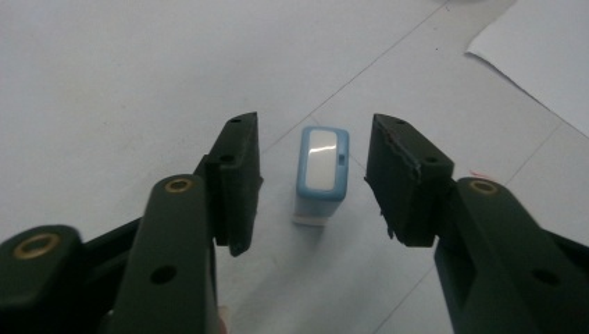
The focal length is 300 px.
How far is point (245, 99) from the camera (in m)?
0.157
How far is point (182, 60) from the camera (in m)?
0.165
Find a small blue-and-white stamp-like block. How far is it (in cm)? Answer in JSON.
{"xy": [321, 177], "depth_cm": 8.4}
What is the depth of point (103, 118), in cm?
15.3
